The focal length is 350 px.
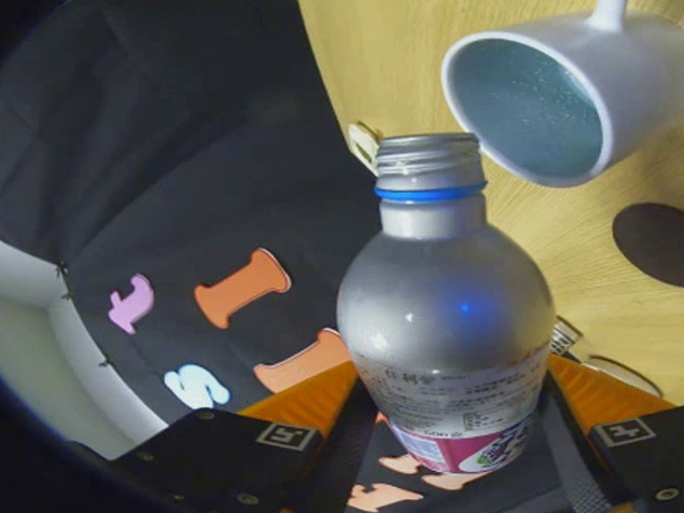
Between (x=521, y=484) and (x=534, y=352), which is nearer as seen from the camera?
(x=534, y=352)

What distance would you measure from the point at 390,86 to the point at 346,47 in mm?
99

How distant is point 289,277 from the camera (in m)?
0.838

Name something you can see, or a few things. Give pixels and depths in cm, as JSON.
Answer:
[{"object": "printed label", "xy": [460, 401], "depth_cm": 8.6}, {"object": "dark round coaster", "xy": [669, 245], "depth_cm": 15.1}]

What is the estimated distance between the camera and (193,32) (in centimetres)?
53.4

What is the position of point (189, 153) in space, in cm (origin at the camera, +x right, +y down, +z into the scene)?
(-42.5, -29.3, 84.5)

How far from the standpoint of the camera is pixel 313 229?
847 mm

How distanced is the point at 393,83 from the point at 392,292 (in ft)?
1.106

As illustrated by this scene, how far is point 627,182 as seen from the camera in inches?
6.12

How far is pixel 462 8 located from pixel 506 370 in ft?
0.766

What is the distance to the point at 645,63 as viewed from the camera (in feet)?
0.181

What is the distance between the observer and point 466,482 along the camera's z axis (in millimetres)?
666

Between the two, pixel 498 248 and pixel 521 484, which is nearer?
pixel 498 248

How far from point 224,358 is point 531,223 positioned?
79.0 cm

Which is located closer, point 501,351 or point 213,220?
point 501,351

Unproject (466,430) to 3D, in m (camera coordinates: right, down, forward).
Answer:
(0.035, 0.064, 0.094)

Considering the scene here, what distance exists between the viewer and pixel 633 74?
0.185 feet

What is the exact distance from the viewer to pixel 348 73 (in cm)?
42.6
